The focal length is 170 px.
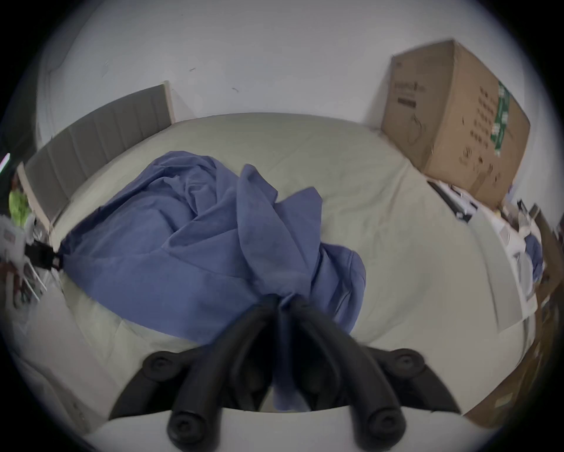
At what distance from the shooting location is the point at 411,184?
12.76 inches

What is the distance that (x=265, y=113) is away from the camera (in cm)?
83.2

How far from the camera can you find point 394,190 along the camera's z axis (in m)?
0.30

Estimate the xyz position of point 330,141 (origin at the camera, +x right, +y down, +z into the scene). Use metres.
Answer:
(0.154, -0.268, 0.476)

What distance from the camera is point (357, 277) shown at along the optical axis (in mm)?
148

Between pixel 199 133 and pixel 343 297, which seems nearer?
pixel 343 297

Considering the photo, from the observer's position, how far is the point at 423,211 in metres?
0.26

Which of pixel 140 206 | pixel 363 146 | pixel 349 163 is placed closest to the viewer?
pixel 140 206

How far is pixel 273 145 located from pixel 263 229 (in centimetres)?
36.0

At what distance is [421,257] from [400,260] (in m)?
0.04

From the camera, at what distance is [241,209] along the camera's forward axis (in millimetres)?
165

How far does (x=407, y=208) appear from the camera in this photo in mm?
261

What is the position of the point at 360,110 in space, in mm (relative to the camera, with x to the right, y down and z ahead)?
(463, -681, 762)

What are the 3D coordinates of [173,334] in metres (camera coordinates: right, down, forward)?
(-0.103, 0.103, 0.115)

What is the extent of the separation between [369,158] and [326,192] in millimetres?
250

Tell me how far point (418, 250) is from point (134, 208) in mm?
475

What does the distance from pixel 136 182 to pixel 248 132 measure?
1.339ft

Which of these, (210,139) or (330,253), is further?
(210,139)

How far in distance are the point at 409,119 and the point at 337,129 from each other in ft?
1.04

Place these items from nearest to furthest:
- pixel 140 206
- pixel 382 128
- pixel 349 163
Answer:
pixel 140 206, pixel 349 163, pixel 382 128

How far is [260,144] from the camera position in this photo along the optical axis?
44.0cm

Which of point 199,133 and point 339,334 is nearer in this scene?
point 339,334

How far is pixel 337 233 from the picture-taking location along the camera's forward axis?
219 millimetres
